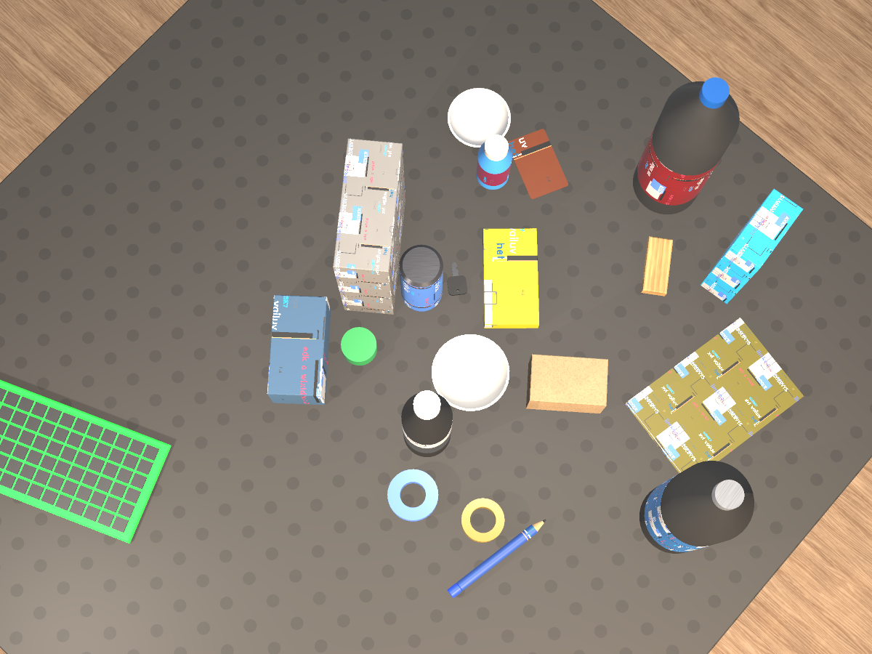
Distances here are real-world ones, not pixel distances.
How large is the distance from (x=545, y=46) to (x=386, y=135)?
250 mm

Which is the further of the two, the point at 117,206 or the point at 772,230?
the point at 117,206

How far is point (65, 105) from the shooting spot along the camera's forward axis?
9.019 ft

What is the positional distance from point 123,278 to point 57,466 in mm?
255

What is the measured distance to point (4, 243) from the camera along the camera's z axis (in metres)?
1.727

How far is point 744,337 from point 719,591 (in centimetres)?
32.0

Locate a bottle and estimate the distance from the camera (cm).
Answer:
(494, 163), 166.3 cm

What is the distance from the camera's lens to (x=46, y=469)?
164.9 cm

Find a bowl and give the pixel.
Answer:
(478, 116)

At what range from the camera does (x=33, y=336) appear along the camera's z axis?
1.700 meters

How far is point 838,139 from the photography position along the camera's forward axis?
274.2 cm

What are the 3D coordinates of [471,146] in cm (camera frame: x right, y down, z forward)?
(4.7, -23.7, 173.6)

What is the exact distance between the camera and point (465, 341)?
1.684 metres

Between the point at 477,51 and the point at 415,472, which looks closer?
the point at 415,472

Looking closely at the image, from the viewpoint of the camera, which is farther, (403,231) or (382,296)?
(403,231)

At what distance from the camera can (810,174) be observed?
2725 mm

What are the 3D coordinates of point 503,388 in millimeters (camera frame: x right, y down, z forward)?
(85, 77, 1663)

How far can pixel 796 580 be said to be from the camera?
254.5 cm

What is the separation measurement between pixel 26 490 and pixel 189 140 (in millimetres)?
499
